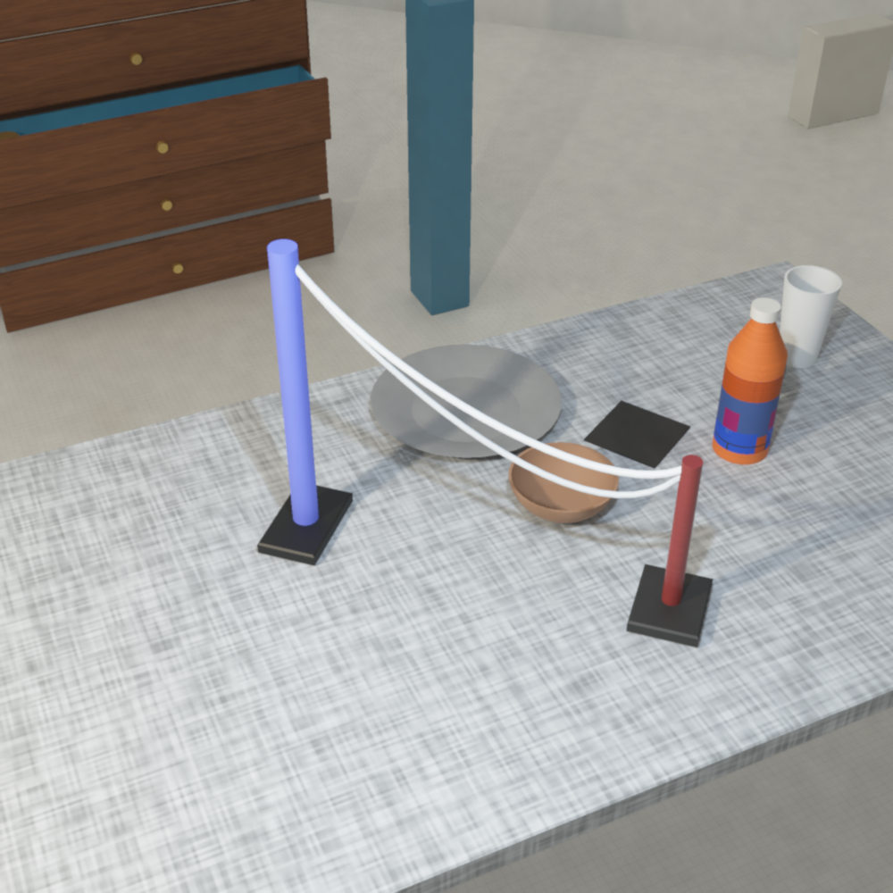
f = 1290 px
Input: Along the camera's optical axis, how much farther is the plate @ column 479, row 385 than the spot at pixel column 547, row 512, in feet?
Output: 0.8
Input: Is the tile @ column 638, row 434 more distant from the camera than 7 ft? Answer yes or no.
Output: No.
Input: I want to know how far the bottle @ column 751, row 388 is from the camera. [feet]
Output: 4.5
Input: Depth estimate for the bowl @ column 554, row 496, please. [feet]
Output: 4.6
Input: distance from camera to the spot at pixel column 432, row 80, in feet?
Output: 9.3
